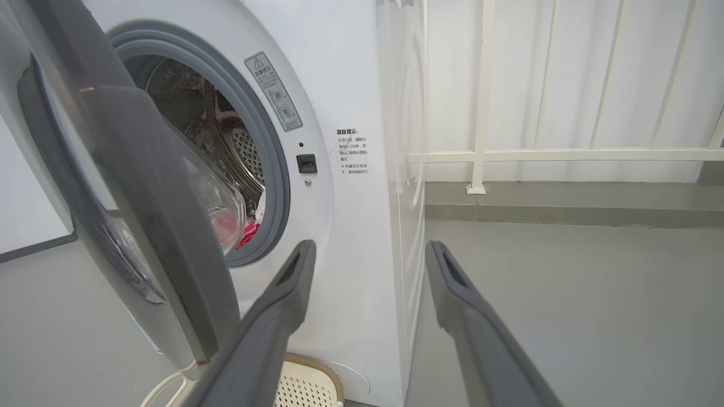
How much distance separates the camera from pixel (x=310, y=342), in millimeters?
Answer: approximately 458 mm
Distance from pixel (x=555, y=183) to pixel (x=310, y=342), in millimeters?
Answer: approximately 1255 mm
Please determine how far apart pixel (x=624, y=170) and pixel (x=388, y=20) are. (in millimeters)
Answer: approximately 1377 mm
